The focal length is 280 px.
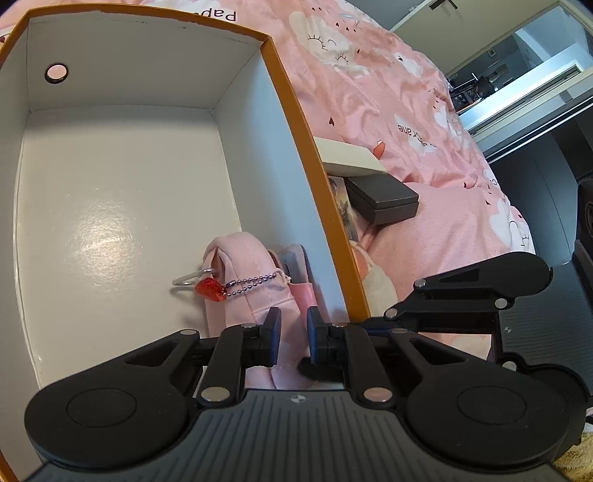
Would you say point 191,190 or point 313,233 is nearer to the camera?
point 313,233

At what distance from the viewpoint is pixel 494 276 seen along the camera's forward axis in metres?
0.129

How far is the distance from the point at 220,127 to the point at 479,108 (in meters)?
3.580

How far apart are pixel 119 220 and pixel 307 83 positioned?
1.042ft

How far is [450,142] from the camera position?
2.228 ft

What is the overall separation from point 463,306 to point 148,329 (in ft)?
0.684

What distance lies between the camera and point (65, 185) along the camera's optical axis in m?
0.162

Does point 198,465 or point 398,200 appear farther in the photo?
point 398,200

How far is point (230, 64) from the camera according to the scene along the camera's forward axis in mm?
211

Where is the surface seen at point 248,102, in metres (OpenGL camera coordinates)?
(-0.044, 0.129, -0.219)

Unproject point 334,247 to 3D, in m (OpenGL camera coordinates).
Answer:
(0.023, 0.000, -0.174)

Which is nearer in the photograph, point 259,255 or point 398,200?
point 259,255

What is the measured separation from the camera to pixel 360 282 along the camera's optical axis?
166mm

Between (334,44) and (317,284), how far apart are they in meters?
0.562

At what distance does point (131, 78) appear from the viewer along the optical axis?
0.177m

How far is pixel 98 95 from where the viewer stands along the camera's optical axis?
0.175 m

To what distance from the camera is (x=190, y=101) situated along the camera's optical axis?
24.4cm
